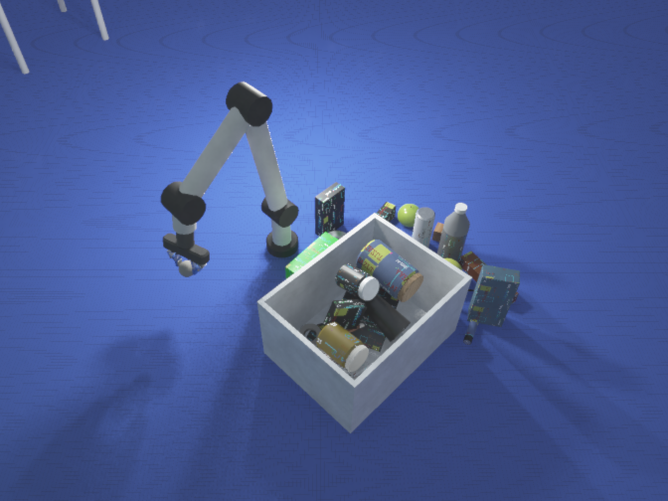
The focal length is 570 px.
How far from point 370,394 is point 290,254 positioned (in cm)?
54.1

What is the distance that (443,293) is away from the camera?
1435 millimetres

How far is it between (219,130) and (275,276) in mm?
504

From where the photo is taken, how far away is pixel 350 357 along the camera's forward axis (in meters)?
1.233

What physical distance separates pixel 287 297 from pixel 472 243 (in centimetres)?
64.4

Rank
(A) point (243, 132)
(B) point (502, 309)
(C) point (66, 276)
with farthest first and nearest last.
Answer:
(C) point (66, 276) > (B) point (502, 309) > (A) point (243, 132)

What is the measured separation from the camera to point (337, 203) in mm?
1653

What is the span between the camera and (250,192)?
6.042 feet

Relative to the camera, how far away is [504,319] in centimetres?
148.8

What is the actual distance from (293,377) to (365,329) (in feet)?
0.688

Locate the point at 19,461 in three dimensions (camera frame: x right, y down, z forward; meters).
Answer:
(-0.707, 0.475, 1.247)

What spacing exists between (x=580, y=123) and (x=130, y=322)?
5.516 feet

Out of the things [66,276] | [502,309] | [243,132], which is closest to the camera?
[243,132]

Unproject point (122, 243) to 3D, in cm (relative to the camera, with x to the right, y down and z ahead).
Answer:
(-63.6, -2.2, 168.6)

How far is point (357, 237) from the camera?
4.767 feet

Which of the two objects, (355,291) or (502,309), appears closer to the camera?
(355,291)

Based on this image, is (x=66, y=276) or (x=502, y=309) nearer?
(x=502, y=309)

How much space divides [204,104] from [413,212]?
969 millimetres

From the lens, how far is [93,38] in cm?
248.8

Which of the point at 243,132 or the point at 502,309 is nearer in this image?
the point at 243,132

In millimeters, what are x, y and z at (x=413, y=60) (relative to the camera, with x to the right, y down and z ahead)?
(326, -788, 2383)

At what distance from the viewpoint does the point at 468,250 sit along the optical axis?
5.554ft

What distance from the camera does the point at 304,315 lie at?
1477 millimetres
